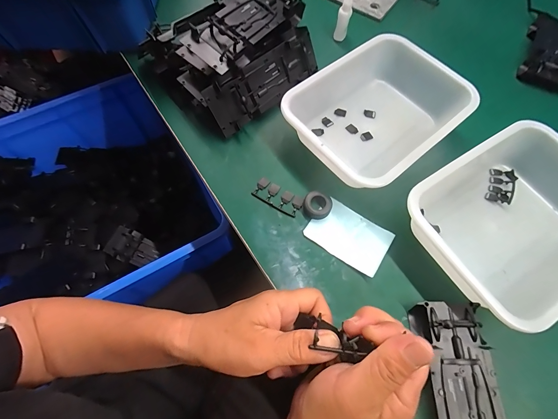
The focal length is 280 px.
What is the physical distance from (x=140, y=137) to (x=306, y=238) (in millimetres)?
652

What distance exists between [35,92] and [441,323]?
1191 mm

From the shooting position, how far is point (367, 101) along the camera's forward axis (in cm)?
46.9

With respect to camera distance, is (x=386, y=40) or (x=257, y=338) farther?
(x=386, y=40)

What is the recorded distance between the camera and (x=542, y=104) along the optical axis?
501 millimetres

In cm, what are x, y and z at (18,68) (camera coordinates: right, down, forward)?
(-83.2, -45.1, 88.7)

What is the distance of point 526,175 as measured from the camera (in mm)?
403

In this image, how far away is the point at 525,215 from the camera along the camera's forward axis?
0.38 m

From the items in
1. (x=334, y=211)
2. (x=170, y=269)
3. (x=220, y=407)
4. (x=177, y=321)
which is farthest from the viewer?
(x=170, y=269)

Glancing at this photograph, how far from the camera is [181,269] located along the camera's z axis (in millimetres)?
556

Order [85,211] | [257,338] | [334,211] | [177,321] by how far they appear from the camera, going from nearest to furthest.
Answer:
[257,338], [177,321], [334,211], [85,211]

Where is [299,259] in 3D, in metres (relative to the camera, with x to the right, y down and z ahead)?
(0.027, 0.063, 0.355)

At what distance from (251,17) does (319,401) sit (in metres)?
0.46

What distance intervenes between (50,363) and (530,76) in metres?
0.79

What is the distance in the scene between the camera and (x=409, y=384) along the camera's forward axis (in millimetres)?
179

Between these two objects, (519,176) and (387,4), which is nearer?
(519,176)

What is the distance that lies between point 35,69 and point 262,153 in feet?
3.11

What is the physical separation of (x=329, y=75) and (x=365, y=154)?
12.6cm

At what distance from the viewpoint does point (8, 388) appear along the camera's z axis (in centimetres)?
21.9

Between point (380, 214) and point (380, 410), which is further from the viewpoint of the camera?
point (380, 214)

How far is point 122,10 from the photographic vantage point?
0.49 metres

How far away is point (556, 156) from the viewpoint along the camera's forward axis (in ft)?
1.22

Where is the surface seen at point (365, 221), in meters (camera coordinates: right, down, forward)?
(0.118, 0.016, 0.378)
